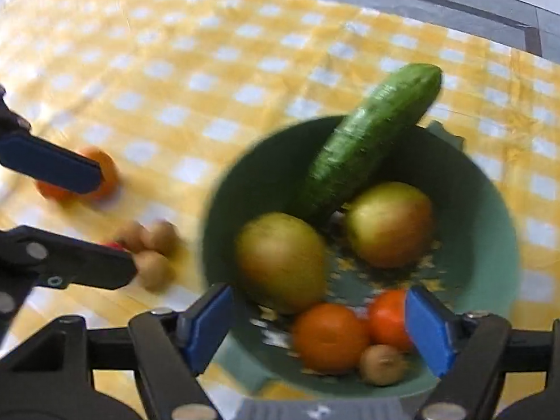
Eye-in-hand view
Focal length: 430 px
<question>Of the brown fruit at column 382, row 366 and the cucumber, which has the smaller depth?</question>
<answer>the brown fruit</answer>
<question>Give your best guess for how wide the orange at column 331, row 340 is. Roughly is fine. Spell it out.</question>
<answer>five centimetres</answer>
<question>Estimate the real-world distance between the brown fruit at column 382, row 366 and the orange at column 331, row 340. Roughly is fine. Spell it out.</question>
<answer>three centimetres</answer>
<question>What's the distance to the orange at column 331, row 340 from the camera position? Roughly is fine. Spell it out.</question>
<answer>twenty-five centimetres</answer>
